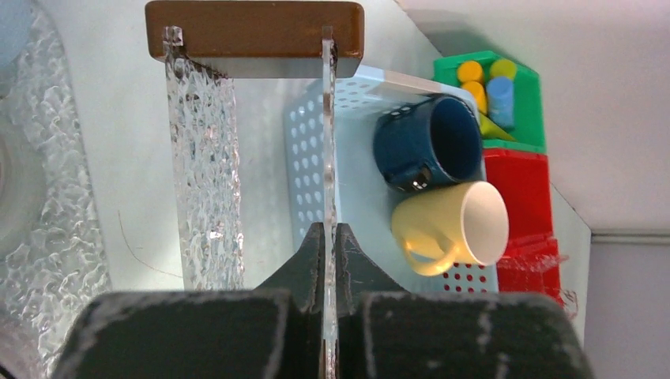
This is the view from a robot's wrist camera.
**Planning a pinch grasp on the dark blue mug at 427,144: how wide is it?
(a) 4.6 in
(b) 7.6 in**
(a)

**Planning a pinch grasp on the cream mug at 449,223: how wide is it?
(a) 5.6 in
(b) 11.1 in
(c) 2.8 in
(d) 1.4 in**
(c)

**Whats the length of the cream mug at 449,223
(a) 7.5 in
(b) 2.8 in
(c) 4.6 in
(d) 1.7 in**
(c)

